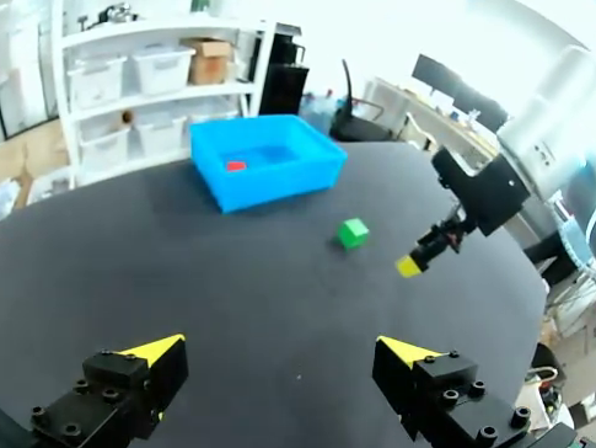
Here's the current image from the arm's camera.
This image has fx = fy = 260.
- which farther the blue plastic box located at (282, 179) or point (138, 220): The blue plastic box located at (282, 179).
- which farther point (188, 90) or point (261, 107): Point (261, 107).
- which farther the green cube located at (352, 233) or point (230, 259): The green cube located at (352, 233).
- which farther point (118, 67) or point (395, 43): Point (395, 43).
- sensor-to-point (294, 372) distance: 9.2 inches.
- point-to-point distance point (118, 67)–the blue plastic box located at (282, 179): 45.0 inches.
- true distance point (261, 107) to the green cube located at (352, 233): 61.3 inches.
